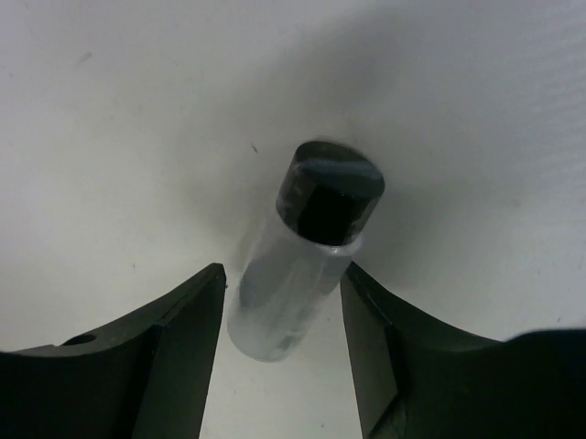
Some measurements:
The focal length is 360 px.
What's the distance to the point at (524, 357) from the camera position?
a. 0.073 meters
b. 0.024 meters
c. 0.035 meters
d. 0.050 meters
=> c
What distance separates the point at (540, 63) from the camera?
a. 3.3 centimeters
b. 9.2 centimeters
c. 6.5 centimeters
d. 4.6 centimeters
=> b
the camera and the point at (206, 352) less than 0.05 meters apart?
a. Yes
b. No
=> b
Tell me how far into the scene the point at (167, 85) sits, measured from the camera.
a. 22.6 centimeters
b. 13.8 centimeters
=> b
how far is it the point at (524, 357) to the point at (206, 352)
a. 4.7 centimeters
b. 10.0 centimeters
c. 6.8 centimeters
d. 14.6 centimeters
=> b
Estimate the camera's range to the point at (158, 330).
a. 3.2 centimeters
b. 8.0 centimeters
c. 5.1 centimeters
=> b
